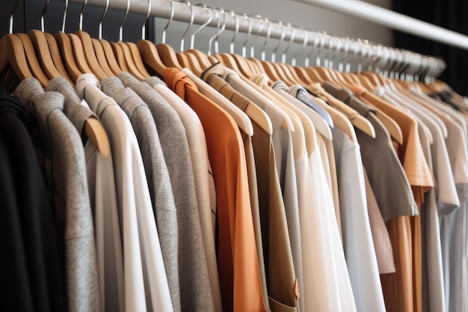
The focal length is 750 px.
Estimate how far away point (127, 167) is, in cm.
120.0
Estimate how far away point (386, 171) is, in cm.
159.1
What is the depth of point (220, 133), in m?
1.337
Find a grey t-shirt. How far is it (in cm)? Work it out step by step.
Location: (380, 161)
Opposite edges: (328, 82), (404, 214)
Size in pixels = √((404 - 328)² + (214 - 82)²) = 152 px
Real size ≈ 32.4 cm
Distance = focal length × real size / size in pixels = 750 × 32.4 / 152 = 159.9 cm
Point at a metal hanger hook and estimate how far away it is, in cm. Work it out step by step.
Location: (220, 31)
Opposite edges: (215, 52), (223, 9)
Size in pixels = √((223 - 215)² + (52 - 9)²) = 44 px
Real size ≈ 10.0 cm
Distance = focal length × real size / size in pixels = 750 × 10.0 / 44 = 170.5 cm
